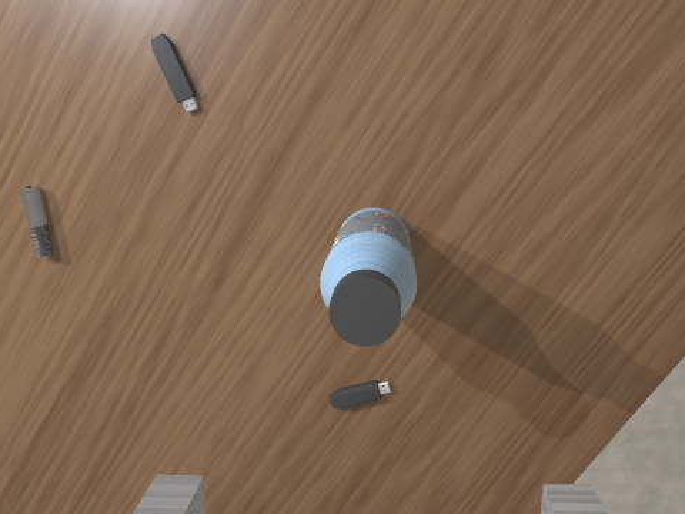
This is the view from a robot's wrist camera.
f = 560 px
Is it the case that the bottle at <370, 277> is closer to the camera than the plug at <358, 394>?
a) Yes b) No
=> a
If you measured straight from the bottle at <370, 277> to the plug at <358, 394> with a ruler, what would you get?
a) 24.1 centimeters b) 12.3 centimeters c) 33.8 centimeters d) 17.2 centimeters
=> d
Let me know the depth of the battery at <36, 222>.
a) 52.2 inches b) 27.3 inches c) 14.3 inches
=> c
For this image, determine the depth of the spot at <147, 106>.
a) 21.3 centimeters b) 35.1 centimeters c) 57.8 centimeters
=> b
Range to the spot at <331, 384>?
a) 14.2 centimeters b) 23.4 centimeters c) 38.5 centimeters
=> c
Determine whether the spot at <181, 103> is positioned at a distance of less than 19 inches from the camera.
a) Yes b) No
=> a
